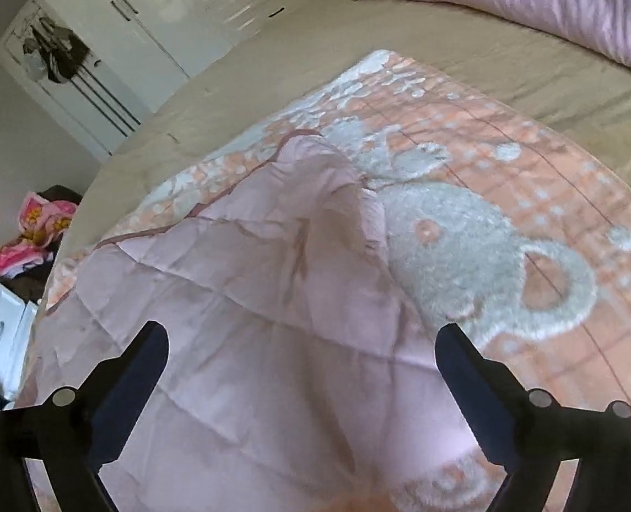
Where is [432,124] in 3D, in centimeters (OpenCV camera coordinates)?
(13.0, -14.3, 33.6)

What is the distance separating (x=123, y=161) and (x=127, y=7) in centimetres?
151.8

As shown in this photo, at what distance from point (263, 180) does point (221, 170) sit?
25.8 cm

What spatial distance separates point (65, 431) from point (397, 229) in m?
0.27

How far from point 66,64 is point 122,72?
2.650 feet

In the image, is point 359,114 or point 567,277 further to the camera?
point 359,114

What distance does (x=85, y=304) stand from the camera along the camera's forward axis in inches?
11.42

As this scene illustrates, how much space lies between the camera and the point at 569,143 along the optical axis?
228 millimetres

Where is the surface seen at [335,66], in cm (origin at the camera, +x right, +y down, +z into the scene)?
(4.1, -36.2, 57.7)

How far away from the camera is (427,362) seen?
16.3 centimetres

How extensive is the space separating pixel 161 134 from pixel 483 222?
1.05 meters

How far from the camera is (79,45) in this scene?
1.91 meters

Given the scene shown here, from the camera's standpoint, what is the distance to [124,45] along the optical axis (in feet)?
5.82

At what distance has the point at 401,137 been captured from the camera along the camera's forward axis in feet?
1.14

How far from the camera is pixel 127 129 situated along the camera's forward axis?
269.4 centimetres

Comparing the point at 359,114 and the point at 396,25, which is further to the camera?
the point at 396,25

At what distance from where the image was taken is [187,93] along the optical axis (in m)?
1.18

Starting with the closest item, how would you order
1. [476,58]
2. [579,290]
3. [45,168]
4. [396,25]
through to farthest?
1. [579,290]
2. [476,58]
3. [396,25]
4. [45,168]

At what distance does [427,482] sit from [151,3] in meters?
2.62

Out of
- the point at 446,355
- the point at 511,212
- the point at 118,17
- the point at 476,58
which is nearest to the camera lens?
the point at 446,355

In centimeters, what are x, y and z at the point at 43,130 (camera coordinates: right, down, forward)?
(-249.4, -111.0, 218.2)

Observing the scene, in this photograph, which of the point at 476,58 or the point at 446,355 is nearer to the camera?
the point at 446,355

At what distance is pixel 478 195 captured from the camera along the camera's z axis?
10.16 inches
